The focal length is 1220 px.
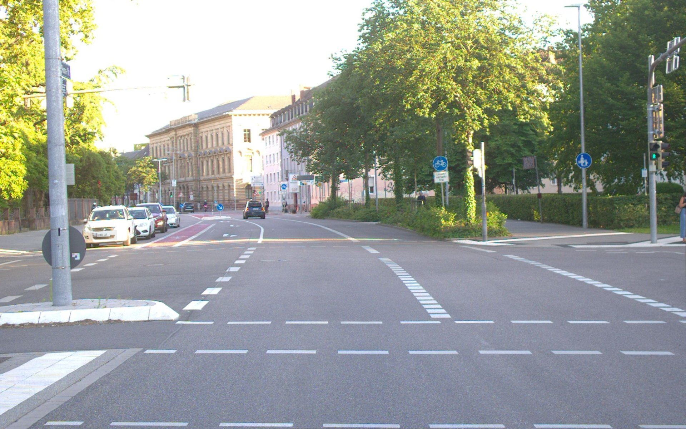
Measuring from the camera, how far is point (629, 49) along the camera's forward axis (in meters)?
47.5

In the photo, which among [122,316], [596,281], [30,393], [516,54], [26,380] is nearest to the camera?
[30,393]

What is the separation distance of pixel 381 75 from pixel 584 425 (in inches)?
1432

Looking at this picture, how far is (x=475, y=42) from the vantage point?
40.4 metres

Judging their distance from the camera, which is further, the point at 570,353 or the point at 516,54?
the point at 516,54

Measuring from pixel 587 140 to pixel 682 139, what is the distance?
13.9 feet

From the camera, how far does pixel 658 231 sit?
139 feet

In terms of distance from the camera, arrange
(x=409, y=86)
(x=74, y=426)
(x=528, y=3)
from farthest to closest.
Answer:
1. (x=409, y=86)
2. (x=528, y=3)
3. (x=74, y=426)

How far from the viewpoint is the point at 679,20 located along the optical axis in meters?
47.4

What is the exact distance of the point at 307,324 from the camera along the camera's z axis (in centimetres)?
1507

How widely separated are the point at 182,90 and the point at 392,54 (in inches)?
289

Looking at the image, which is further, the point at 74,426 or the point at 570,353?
the point at 570,353

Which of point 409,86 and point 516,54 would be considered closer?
point 516,54

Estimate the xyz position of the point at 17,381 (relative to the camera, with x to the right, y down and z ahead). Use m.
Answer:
(-2.71, 1.42, 10.28)

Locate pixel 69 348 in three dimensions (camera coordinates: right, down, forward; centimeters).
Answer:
(-285, 144, 1288)

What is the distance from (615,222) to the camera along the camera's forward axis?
1822 inches

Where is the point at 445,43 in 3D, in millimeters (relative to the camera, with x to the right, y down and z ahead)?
(3743, -5936, 43881)

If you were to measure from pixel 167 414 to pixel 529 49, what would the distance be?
1362 inches

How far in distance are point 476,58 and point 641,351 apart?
32.4 m

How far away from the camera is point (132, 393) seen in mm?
9534

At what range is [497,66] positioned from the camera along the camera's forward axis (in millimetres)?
42214

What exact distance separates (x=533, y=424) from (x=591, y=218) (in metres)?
42.4

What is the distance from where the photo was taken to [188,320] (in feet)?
51.5
